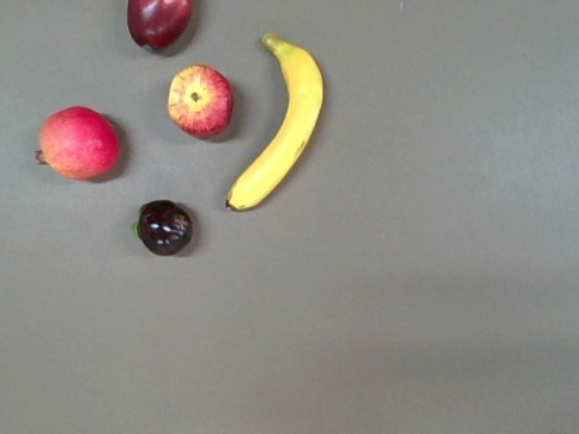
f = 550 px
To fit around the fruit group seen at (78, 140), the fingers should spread 8.0 centimetres.
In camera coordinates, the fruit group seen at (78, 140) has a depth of 55.5 centimetres.
